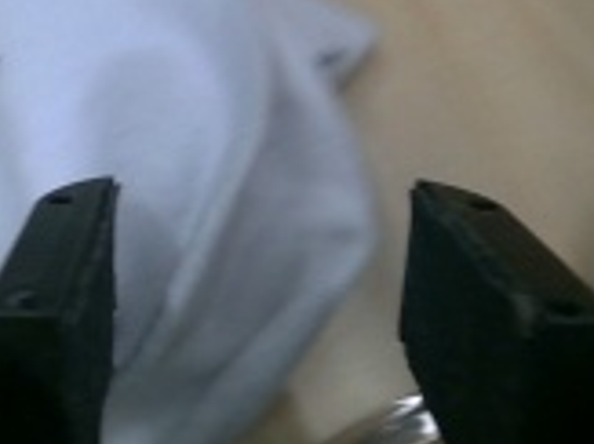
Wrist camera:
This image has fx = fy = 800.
What's the distance to the spot at pixel column 235, row 209 from the camera position? Report lengths in millimetres. Use a full sentence. The estimated depth of the spot at pixel column 235, row 209 from the camera is 115 millimetres.
At what distance from the camera does the spot at pixel column 442, row 383 appear? Report lengths in millimetres. Use a full sentence. The distance from the camera to the spot at pixel column 442, row 383 is 91 millimetres.
Are the camera and the spot at pixel column 56, row 329 separated by more than 200 millimetres? No.
